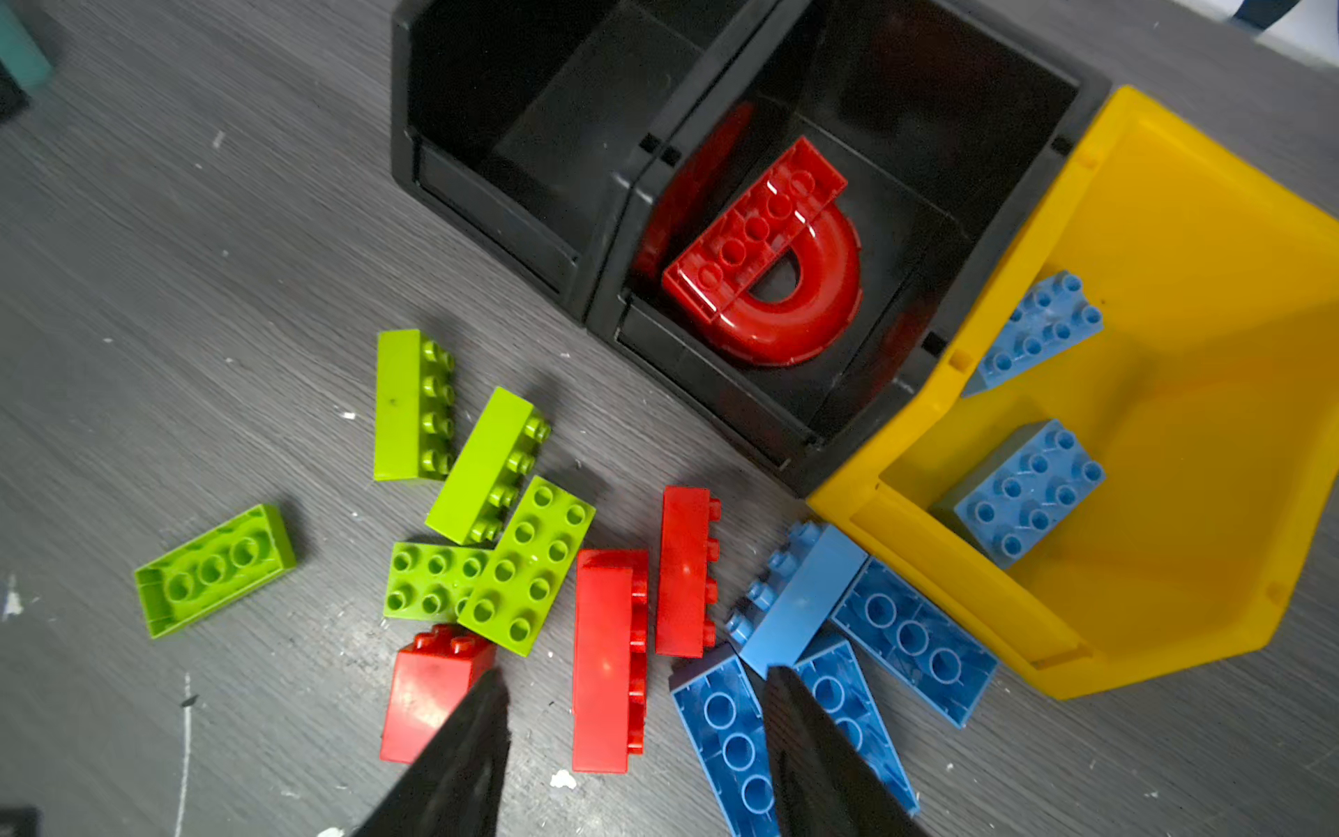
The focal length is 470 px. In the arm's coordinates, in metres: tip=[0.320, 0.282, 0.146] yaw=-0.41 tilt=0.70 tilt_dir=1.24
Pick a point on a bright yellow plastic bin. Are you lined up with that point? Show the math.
Bright yellow plastic bin: pixel (1194, 217)
Spot straight below the gripper: (652, 616)
Gap right in the picture ≈ 0.213 m
Gap up in the picture ≈ 0.142 m
Picture right, in the arm's axes = (cos(yaw), sin(yaw)) = (cos(-0.41), sin(-0.41)) = (0.917, -0.399)
Picture up, in the arm's axes = (-sin(yaw), cos(yaw)) = (0.399, 0.917)
Move = gap right · picture right + gap up · picture up = 0.213 · (0.917, -0.399) + 0.142 · (0.399, 0.917) = (0.252, 0.045) m
Goal = tip + move = (0.320, 0.282) + (0.252, 0.045) = (0.572, 0.327) m
Length of the move = √(0.252² + 0.045²) = 0.256 m
Lined up (within 0.02 m)? 0.256 ≥ 0.02, so no
